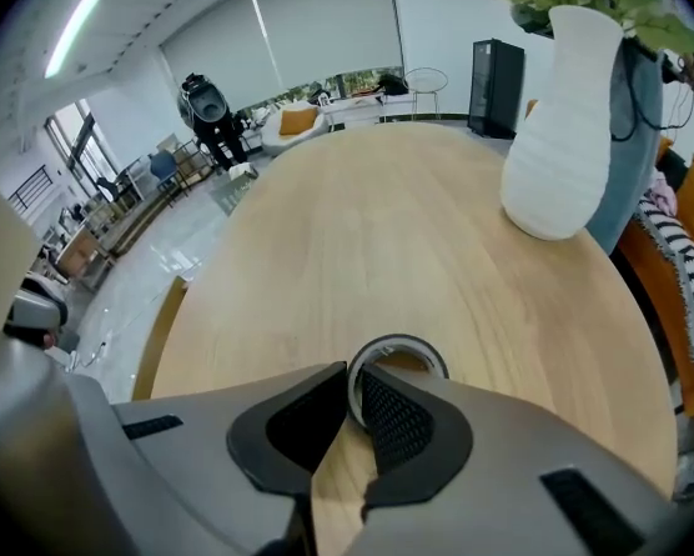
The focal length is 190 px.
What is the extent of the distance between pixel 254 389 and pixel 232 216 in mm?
300

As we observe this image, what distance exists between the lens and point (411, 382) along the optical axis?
0.080 m

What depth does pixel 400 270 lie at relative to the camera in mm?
150

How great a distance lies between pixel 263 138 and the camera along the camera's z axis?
2.016m

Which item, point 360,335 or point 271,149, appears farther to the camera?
point 271,149

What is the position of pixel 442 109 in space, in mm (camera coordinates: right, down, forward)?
(1320, -2359, 1909)

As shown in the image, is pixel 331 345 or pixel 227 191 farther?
pixel 227 191

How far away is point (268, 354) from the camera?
0.131 m

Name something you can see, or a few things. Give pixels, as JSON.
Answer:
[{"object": "small dark tape-like ring", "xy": [398, 352]}]

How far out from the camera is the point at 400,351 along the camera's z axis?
0.361 ft

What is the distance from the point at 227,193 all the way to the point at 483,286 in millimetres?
1299

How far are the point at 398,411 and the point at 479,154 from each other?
40.4cm

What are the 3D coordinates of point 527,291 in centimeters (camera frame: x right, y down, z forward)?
(13.9, 1.2, 11.1)

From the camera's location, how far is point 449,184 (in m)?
0.212

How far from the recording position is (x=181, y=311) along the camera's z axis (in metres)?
0.179

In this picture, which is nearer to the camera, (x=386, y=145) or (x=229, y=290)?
(x=229, y=290)

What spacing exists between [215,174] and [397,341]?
3.623 meters

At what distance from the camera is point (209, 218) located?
1.442 m
